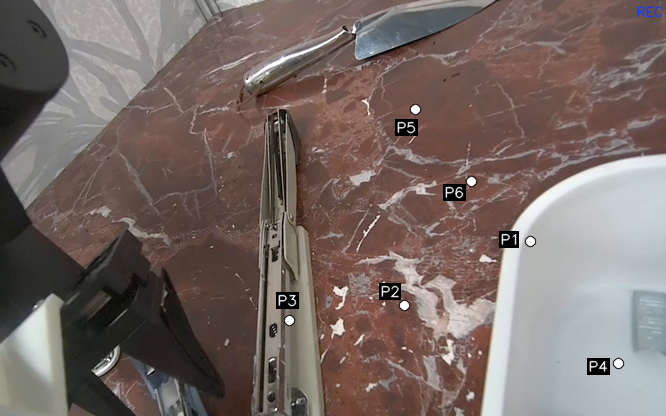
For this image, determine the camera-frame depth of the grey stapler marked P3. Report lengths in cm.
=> Estimated at 21.8 cm.
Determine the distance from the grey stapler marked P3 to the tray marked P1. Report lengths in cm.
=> They're about 13.3 cm apart.
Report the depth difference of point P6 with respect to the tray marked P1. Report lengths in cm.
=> 11.3 cm more distance.
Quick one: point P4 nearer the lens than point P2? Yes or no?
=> Yes
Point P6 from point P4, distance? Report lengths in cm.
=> Looks like 13.1 cm.
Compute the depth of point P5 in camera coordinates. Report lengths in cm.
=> Maybe 33.8 cm.
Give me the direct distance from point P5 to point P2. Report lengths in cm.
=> I'd say 17.9 cm.
